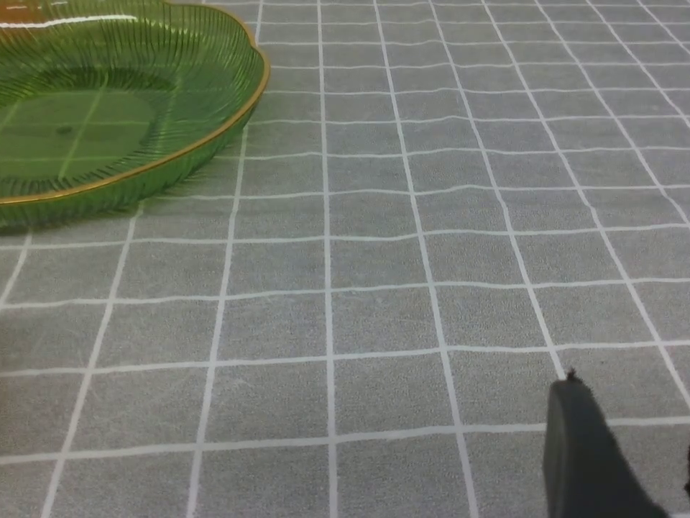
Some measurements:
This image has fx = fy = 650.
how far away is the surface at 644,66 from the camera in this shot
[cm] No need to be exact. 51 cm.
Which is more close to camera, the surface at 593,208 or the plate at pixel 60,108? The surface at 593,208.
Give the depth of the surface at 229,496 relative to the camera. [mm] 241 mm.
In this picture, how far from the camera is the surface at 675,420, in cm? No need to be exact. 26 cm.
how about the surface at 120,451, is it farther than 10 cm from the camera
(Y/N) Y.
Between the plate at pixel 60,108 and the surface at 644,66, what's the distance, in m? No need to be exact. 0.43 m.
